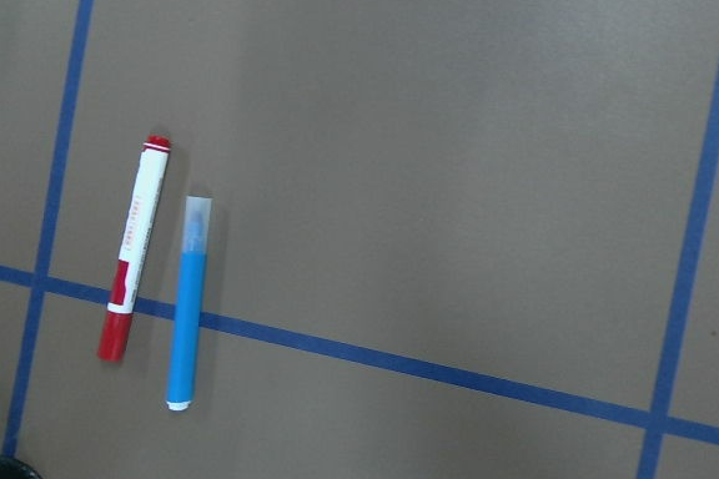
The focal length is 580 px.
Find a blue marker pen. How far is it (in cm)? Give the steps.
Location: (199, 207)
Endpoints: (178, 409), (199, 198)
Size in pixels = sqrt((199 - 178)^2 + (409 - 198)^2) = 212 px
Actual size: about 13.0 cm
Depth = focal length * actual size / size in pixels = 580 * 13.0 / 212 = 35.6 cm
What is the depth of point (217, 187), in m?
0.363
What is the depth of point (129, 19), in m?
0.374
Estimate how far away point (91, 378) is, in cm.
36.9
